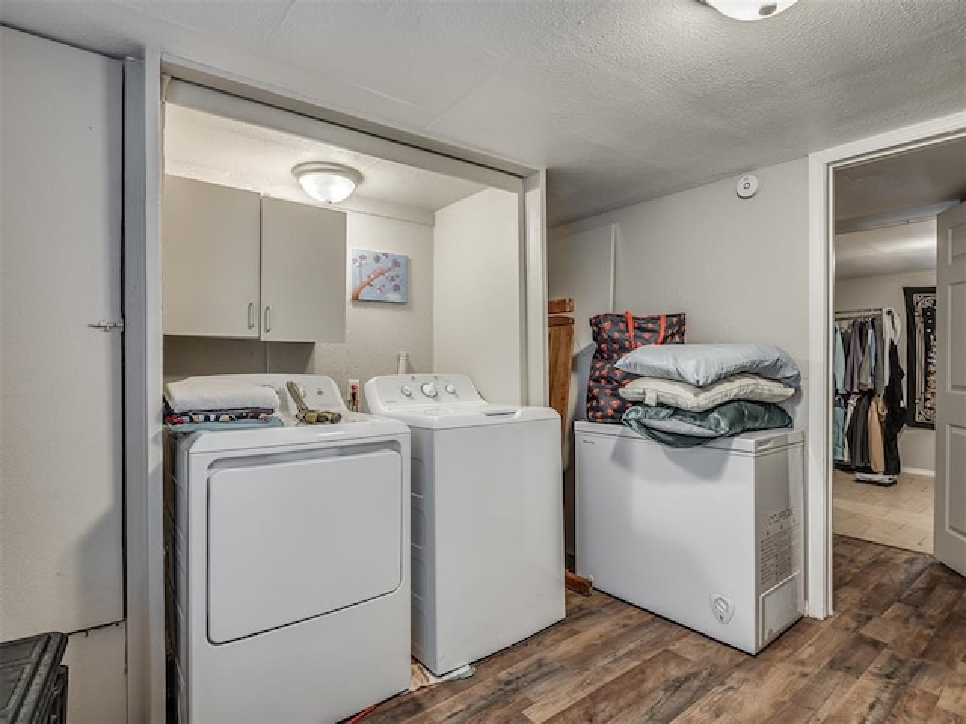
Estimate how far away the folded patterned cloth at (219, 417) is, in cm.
164.8
